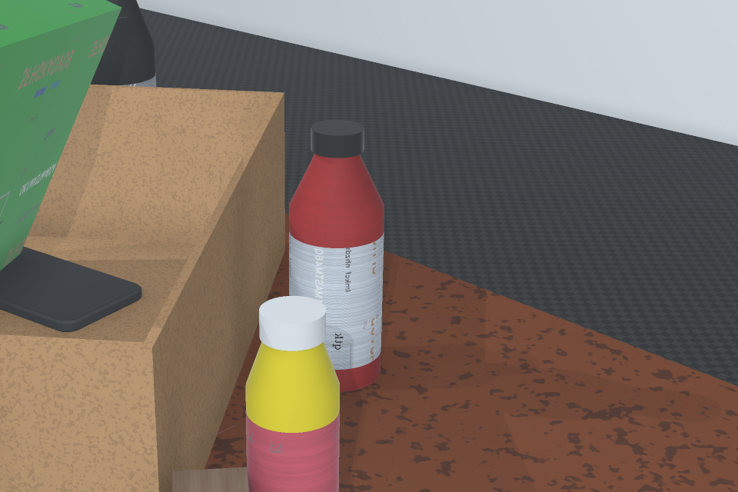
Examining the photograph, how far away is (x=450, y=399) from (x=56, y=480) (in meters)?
0.26

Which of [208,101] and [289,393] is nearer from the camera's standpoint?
[289,393]

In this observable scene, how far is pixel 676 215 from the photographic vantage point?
3402mm

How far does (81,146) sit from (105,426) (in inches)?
16.31

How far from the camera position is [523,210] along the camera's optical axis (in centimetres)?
341.7

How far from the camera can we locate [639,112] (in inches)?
162.50

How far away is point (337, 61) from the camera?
475.8cm

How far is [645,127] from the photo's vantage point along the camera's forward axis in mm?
4102

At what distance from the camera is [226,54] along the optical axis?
15.842ft

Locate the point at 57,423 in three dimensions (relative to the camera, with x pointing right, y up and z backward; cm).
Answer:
(-13.8, -7.8, -58.9)

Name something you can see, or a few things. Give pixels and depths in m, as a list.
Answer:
- bottle (292,401): 0.591 m

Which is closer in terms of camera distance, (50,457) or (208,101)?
(50,457)

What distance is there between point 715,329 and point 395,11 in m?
2.19

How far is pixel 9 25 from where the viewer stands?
69.1 centimetres

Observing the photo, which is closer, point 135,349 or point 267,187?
point 135,349

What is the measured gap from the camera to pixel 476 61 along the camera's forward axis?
4474mm

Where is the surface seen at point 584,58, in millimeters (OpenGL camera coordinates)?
(679, 592, -4200)

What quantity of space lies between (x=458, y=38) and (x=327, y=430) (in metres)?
3.98
